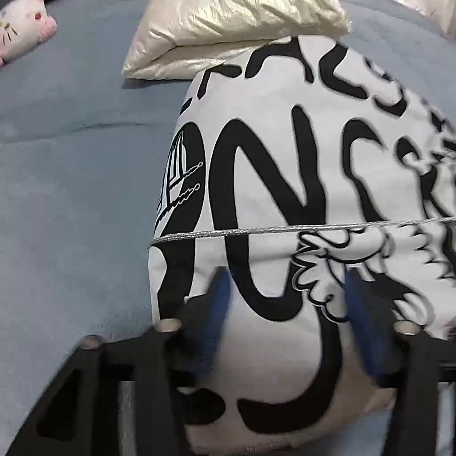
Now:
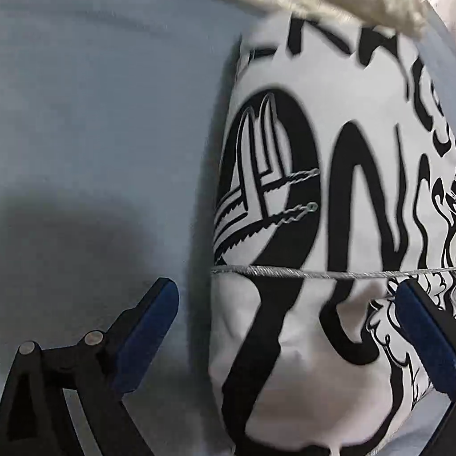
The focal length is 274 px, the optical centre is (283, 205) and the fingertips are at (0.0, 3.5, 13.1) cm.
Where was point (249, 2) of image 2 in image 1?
[190, 74]
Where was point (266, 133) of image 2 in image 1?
[176, 155]
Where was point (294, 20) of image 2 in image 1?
[207, 71]
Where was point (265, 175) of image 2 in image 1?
[171, 180]
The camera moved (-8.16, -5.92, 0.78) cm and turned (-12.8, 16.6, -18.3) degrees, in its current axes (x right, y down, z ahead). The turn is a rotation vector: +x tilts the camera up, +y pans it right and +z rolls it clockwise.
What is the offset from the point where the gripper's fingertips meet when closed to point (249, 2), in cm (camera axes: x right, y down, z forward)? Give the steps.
In image 1: (190, 74)
Lens distortion: significant, but it mostly cancels in the depth
Without the rotation = (190, 74) rotated by (12.8, -16.6, 18.3) degrees = (140, -87)
Parallax in x = 140 - 249 = -109 px
Pixels from centre = 140 - 283 = -143 px
Depth = (focal length * move right - pixels from centre * move ahead) / parallax = (274 * (-8.16) - (-143) * 0.78) / (-109) = (-2235.84 - (-111.54)) / (-109) = -2124.3 / (-109) = 19.5 cm
Right of the camera ~ -3.1 cm
Down from the camera ~ -18.2 cm
Offset = (right, down, depth) - fingertips = (-3.1, -18.2, 19.5) - (0.0, 3.5, 13.1) = (-3.1, -21.7, 6.4) cm
Between the fingers? no
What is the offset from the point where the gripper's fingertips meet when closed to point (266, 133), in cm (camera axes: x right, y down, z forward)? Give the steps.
In image 1: (176, 155)
Lens distortion: small
Without the rotation = (176, 155) rotated by (12.8, -16.6, 18.3) degrees = (95, 17)
Parallax in x = 95 - 266 = -171 px
Pixels from centre = 95 - 283 = -188 px
Depth = (focal length * move right - pixels from centre * move ahead) / parallax = (274 * (-8.16) - (-188) * 0.78) / (-171) = (-2235.84 - (-146.64)) / (-171) = -2089.2 / (-171) = 12.2 cm
Right of the camera = (x - centre x) * depth / focal length = (266 - 283) * 12.2 / 274 = -0.8 cm
Down from the camera = (y - centre y) * depth / focal length = (133 - 205) * 12.2 / 274 = -3.2 cm
Offset = (right, down, depth) - fingertips = (-0.8, -3.2, 12.2) - (0.0, 3.5, 13.1) = (-0.8, -6.7, -0.9) cm
Between the fingers? no
